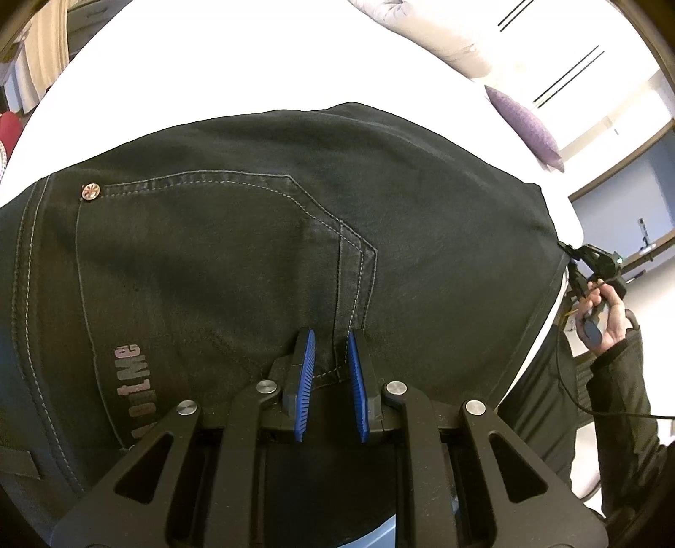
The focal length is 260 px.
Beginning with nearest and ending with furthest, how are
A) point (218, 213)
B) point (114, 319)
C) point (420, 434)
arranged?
1. point (420, 434)
2. point (114, 319)
3. point (218, 213)

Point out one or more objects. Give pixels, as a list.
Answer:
- purple cushion (525,122)
- white bed (253,63)

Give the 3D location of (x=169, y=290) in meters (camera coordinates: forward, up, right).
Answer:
(0.103, -0.007, -0.074)

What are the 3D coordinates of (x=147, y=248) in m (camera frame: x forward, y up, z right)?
(0.099, 0.012, -0.086)

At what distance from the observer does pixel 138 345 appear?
0.292ft

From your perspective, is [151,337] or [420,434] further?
[151,337]

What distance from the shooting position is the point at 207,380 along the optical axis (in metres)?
0.10

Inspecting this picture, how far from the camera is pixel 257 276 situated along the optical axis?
0.12 metres

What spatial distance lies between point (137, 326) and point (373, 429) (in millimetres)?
105

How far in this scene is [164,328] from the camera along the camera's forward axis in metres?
0.10

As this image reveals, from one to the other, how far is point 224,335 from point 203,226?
0.05 metres

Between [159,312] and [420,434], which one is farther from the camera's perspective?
[159,312]

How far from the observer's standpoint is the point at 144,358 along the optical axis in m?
0.09

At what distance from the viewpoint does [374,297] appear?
148mm

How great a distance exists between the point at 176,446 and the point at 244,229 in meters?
0.10

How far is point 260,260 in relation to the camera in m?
0.12

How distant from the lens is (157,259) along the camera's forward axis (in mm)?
101

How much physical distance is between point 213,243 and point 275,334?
0.173 feet
